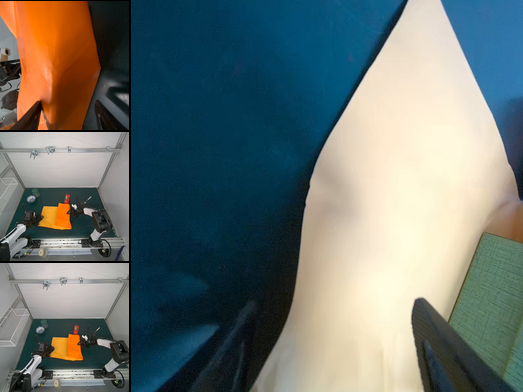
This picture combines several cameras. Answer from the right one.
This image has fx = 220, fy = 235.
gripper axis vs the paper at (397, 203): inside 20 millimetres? Nope
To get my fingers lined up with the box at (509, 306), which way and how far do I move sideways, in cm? 15.7 centimetres to the right
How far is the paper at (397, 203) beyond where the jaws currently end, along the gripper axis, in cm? 6.9 centimetres
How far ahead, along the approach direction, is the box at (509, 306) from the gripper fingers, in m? 0.068 metres
